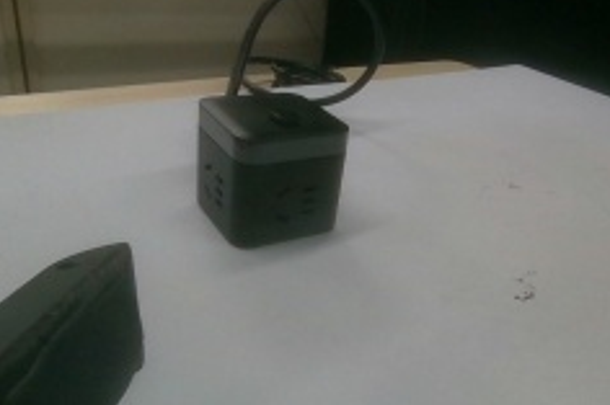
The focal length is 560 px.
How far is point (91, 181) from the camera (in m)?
0.307
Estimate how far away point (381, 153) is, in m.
0.396
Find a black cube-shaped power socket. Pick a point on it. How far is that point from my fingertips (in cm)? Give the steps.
Where the fingertips would meet: pixel (386, 267), depth ≈ 11.4 cm
Black cube-shaped power socket: pixel (272, 140), depth ≈ 24.9 cm
Ahead = object depth - fingertip depth = 24.9 - 11.4 = 13.5 cm
Right of the fingertips ≈ -3.9 cm
Down from the fingertips ≈ -4.7 cm
Straight-line distance = sqrt(ahead^2 + right^2 + down^2) = sqrt(13.5^2 + (-3.9)^2 + (-4.7)^2) = 14.8 cm
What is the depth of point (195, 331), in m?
0.217
